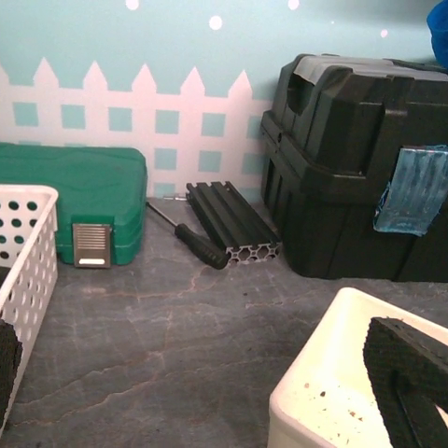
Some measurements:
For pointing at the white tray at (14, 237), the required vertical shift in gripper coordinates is down.
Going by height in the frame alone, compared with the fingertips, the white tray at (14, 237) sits higher.
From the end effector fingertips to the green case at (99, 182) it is 319 millimetres.
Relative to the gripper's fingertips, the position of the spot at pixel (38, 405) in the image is lower.
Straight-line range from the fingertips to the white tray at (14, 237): 275 millimetres.
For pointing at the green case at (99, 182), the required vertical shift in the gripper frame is down.
